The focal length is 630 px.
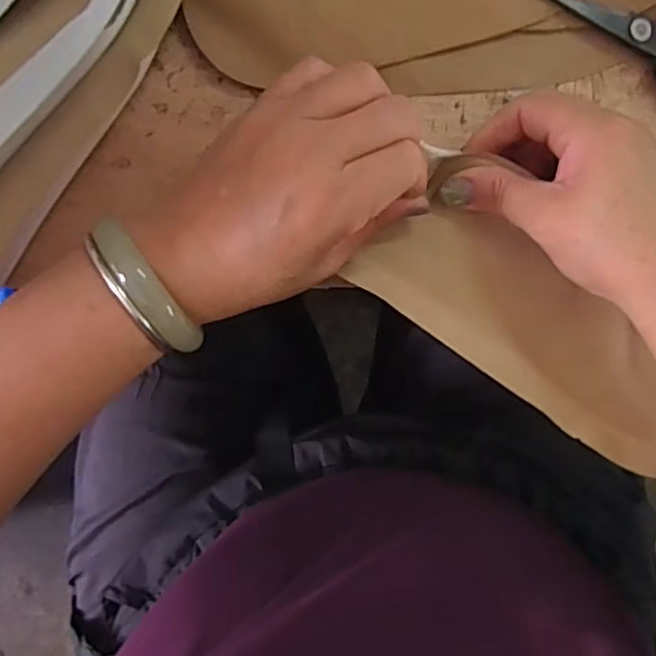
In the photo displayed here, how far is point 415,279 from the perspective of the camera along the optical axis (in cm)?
29.9

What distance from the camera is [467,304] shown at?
0.301 m

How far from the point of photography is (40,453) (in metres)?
0.271

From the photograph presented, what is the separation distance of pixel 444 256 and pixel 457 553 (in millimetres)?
144

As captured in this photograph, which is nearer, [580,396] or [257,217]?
[257,217]

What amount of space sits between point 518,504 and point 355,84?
289 mm

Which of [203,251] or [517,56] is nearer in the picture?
[203,251]

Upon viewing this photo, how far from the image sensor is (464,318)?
0.300m

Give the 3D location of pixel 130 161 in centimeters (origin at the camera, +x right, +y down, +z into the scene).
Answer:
(-10.0, -8.6, 32.2)

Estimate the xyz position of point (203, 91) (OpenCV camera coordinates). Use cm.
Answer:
(-6.4, -12.4, 32.6)

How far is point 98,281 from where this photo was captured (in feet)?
0.829

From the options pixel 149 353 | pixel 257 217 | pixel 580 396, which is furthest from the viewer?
pixel 580 396

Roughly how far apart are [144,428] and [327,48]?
0.955 feet

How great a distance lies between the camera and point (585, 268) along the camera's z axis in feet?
0.882

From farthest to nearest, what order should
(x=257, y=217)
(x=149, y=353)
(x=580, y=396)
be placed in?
(x=580, y=396) → (x=149, y=353) → (x=257, y=217)

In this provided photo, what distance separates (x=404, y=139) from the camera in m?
0.247

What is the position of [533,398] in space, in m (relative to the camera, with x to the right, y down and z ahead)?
(0.101, 0.034, 0.303)

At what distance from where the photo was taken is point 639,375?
319 mm

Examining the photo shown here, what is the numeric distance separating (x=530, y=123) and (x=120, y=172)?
20.2 cm

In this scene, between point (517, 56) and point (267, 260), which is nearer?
point (267, 260)

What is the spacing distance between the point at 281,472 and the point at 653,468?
226 mm

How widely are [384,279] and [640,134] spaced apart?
0.421 ft

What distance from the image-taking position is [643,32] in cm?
32.6
